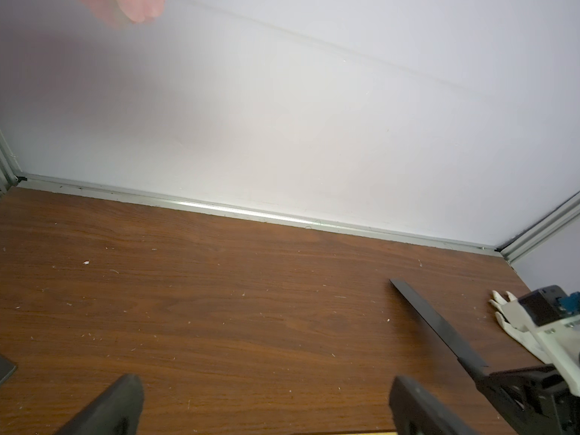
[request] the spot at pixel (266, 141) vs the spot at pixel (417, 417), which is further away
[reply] spot at pixel (266, 141)
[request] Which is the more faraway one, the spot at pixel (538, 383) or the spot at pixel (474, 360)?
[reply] spot at pixel (474, 360)
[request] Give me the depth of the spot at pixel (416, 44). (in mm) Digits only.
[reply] 387
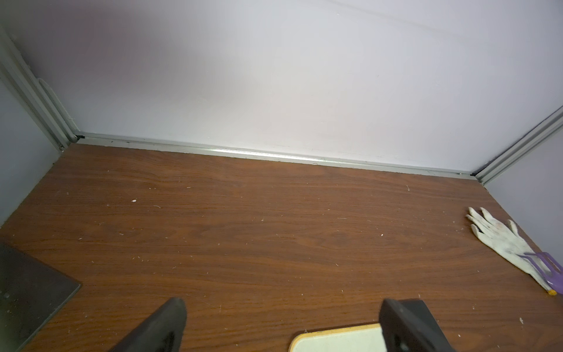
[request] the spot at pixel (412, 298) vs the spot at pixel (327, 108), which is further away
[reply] spot at pixel (327, 108)
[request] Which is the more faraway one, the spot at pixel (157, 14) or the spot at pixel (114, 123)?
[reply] spot at pixel (114, 123)
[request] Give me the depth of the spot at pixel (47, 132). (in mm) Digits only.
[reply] 388
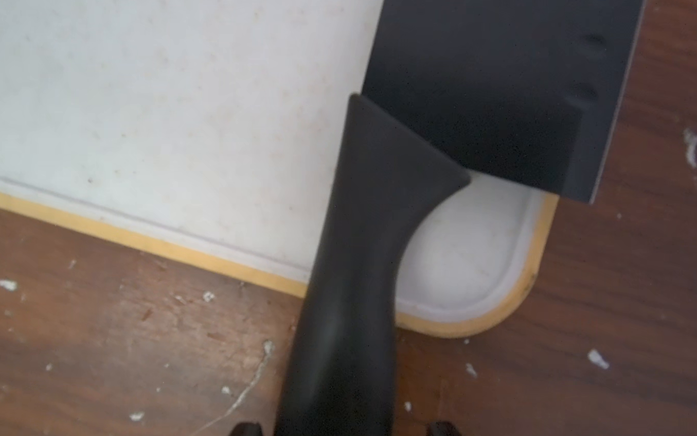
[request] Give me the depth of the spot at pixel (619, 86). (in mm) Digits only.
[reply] 99
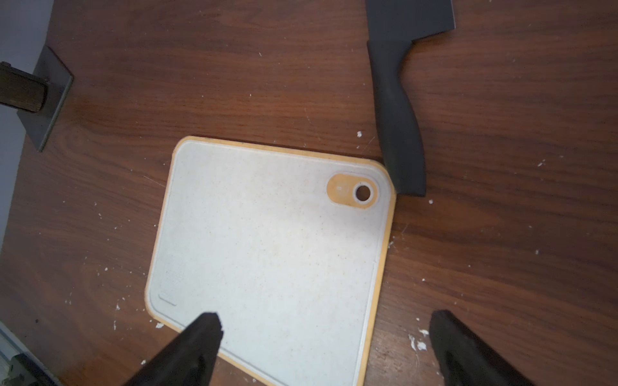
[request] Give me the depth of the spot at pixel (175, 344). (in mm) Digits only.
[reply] 75
